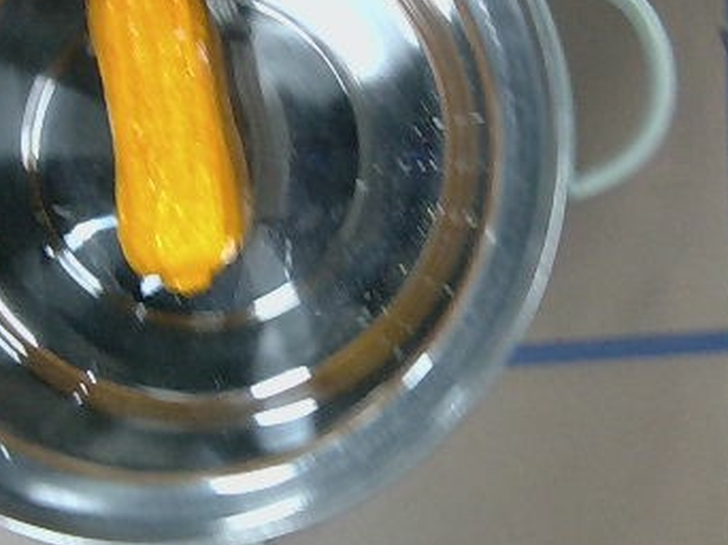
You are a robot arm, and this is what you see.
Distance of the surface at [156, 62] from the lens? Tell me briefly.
Around 32.7 centimeters.
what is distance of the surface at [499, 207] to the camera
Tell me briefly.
Around 29.2 centimeters.
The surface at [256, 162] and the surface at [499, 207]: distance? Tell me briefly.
Roughly 12.5 centimeters in a straight line.
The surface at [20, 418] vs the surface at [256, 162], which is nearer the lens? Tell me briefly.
The surface at [20, 418], by the look of it.
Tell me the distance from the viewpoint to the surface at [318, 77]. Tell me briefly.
The surface at [318, 77] sits about 37.6 centimeters away.
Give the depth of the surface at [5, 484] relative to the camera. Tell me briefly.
Its depth is about 30.4 centimeters.
